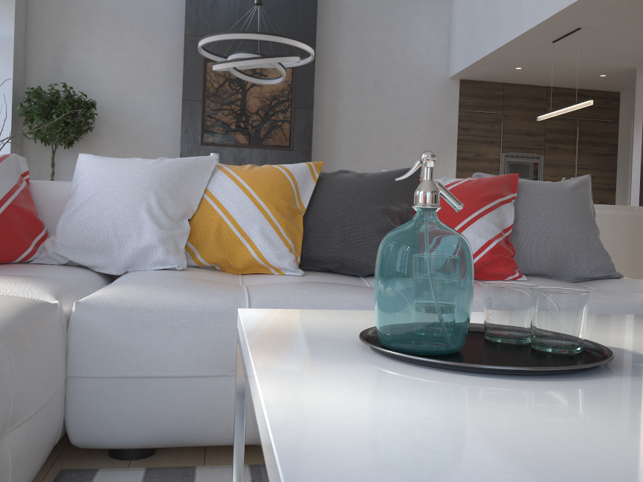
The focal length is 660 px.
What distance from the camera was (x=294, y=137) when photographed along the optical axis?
7.67 m

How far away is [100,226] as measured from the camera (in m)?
2.15

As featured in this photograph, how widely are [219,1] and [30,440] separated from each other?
700cm

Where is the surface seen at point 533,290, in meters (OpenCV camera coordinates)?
(0.29, 0.07, 0.89)

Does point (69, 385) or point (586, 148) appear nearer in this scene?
point (69, 385)

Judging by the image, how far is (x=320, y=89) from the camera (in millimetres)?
8016

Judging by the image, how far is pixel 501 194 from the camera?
244cm

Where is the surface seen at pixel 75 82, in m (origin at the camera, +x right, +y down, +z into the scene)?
(-2.81, -1.81, 7.57)

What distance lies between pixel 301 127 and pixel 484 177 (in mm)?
5353

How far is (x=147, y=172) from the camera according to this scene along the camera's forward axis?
7.34 ft

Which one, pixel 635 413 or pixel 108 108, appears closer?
pixel 635 413

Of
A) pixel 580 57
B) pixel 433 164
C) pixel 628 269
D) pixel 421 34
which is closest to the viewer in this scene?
pixel 433 164

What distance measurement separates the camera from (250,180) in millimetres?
2283

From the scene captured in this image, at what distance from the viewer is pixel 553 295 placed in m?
0.86

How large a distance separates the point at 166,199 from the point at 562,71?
6.68 m

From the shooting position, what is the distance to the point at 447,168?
27.2ft

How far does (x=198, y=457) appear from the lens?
5.54 ft

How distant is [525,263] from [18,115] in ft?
21.4

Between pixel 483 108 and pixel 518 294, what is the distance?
785 centimetres

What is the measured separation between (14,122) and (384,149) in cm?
422

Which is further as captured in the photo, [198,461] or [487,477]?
[198,461]

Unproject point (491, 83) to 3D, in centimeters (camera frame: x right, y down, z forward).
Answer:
(218, -202, 836)

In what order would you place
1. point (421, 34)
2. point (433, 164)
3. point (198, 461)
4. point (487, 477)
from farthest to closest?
1. point (421, 34)
2. point (198, 461)
3. point (433, 164)
4. point (487, 477)
